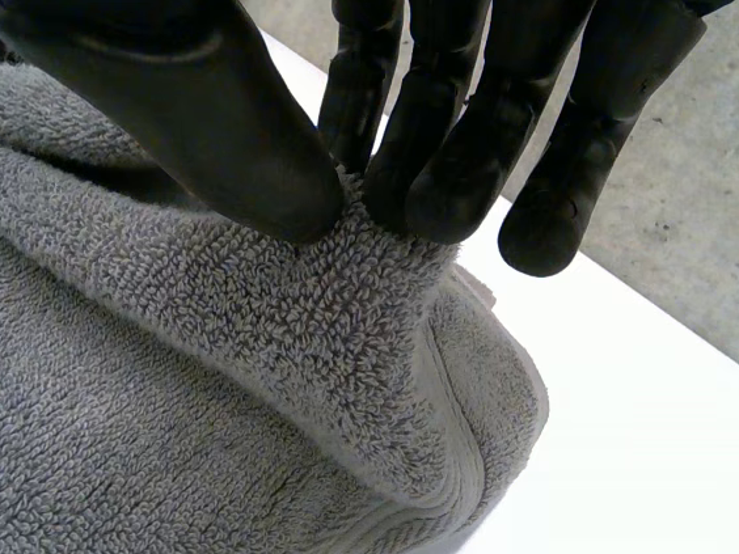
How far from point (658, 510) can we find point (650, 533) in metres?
0.024

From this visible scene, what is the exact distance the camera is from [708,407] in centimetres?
47.3

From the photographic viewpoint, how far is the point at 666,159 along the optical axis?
55.7 cm

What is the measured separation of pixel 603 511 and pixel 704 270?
1.083ft

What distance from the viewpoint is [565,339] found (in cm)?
47.9

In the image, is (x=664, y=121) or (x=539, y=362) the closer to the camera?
(x=539, y=362)

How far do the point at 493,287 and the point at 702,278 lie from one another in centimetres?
25.0

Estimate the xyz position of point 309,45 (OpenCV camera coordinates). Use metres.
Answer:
(-0.095, -0.370, 0.823)

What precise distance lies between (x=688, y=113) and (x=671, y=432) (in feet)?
1.093

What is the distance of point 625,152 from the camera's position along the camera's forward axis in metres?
0.580

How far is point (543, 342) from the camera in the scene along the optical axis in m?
0.467

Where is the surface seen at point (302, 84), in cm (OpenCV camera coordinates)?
(-9.4, -26.9, 72.2)

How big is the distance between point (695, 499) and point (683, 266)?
0.272 metres

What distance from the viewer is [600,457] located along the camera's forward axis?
38.9 cm

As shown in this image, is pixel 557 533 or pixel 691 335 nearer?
pixel 557 533

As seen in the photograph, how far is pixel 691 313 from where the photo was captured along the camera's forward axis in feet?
1.863

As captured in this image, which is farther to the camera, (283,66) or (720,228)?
(283,66)

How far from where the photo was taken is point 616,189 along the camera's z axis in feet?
1.945

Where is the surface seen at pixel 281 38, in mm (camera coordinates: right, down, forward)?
(-146, -396, 856)

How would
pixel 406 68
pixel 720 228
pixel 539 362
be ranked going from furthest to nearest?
1. pixel 406 68
2. pixel 720 228
3. pixel 539 362

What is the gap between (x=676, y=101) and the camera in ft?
1.778

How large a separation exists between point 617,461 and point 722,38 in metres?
0.432

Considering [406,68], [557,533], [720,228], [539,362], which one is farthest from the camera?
[406,68]
